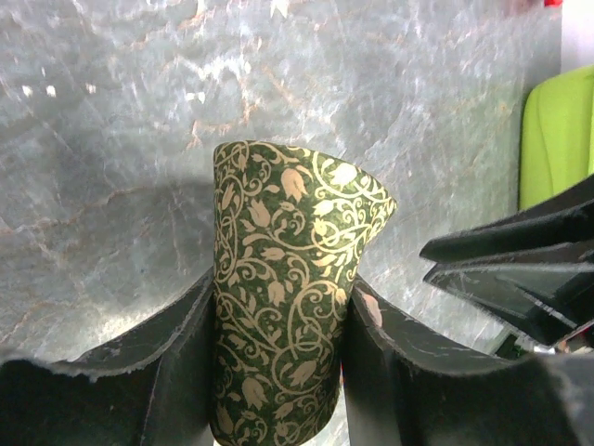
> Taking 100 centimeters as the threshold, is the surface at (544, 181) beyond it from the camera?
no
